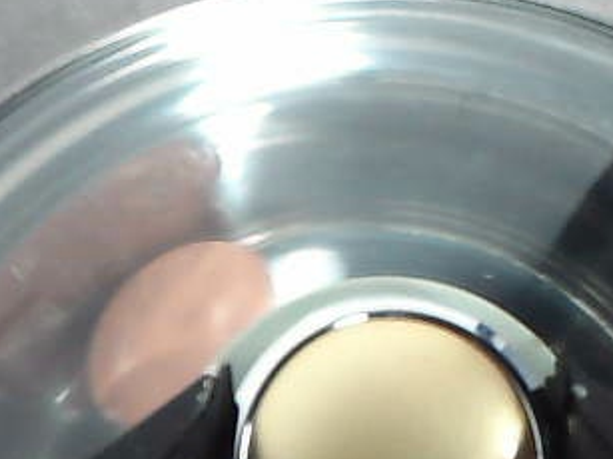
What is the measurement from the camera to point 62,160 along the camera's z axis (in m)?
0.21

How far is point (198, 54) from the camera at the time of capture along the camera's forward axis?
8.74 inches

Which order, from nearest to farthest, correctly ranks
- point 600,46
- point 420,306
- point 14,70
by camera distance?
point 420,306 < point 600,46 < point 14,70

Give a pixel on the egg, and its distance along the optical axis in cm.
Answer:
[174, 328], 23.7 cm

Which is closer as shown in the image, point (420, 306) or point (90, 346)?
point (420, 306)

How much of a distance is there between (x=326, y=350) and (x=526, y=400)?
0.03 metres

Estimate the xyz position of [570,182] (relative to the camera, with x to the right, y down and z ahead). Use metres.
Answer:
(0.069, -0.012, 0.231)

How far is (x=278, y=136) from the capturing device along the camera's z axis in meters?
0.23

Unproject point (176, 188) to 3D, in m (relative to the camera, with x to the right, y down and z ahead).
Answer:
(-0.032, -0.010, 0.232)

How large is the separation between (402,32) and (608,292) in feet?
0.30

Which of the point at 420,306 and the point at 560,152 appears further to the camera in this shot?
the point at 560,152

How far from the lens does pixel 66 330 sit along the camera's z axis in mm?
225

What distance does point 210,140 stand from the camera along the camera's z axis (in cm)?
23.0

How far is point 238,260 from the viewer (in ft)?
0.80

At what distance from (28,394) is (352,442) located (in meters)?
0.13

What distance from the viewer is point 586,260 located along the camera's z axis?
24.3 centimetres

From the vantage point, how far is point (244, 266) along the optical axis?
24.5 cm

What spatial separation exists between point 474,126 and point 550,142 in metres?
0.02
